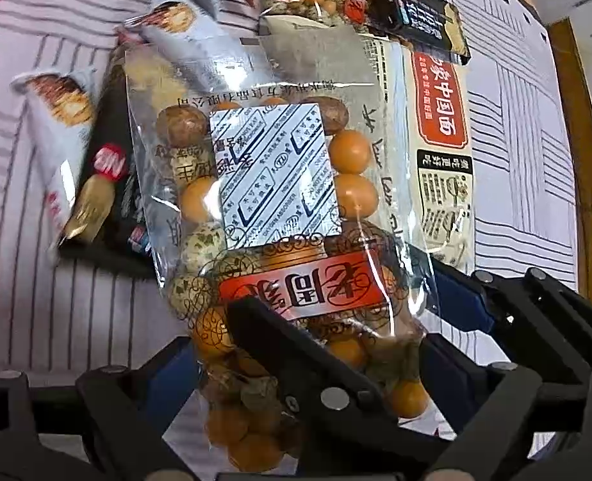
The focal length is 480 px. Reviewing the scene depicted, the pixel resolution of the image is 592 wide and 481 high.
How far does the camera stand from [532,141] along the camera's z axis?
45.6 centimetres

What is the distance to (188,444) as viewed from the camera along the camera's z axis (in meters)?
0.239

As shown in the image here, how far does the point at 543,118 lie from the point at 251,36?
0.365 meters

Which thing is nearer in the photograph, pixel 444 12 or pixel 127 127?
pixel 127 127

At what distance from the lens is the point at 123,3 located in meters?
0.253

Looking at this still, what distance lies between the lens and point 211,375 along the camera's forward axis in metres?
0.145

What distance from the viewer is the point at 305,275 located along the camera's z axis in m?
0.146

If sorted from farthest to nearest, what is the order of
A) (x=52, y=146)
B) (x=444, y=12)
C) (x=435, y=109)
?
(x=444, y=12) > (x=435, y=109) > (x=52, y=146)

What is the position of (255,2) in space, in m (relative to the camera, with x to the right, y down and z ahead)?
(-0.029, -0.163, 0.300)

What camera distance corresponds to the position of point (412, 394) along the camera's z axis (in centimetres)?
14.3

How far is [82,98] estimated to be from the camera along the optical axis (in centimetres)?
21.2

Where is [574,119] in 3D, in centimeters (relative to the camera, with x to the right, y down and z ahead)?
(101.4, -44.0, 149.6)

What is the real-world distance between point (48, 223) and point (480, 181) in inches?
13.29

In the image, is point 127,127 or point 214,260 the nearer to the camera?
point 214,260

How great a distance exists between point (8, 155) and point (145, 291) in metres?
0.102

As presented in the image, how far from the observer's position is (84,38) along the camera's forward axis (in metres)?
0.238

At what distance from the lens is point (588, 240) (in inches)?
56.31

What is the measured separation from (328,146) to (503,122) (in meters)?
0.353

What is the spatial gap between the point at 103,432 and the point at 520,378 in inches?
3.25

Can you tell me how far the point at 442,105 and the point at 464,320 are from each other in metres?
0.173

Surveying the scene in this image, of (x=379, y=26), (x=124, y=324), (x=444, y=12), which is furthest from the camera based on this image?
(x=444, y=12)

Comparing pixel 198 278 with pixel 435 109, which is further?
pixel 435 109

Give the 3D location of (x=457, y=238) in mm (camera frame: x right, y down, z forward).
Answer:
(94, -1, 269)
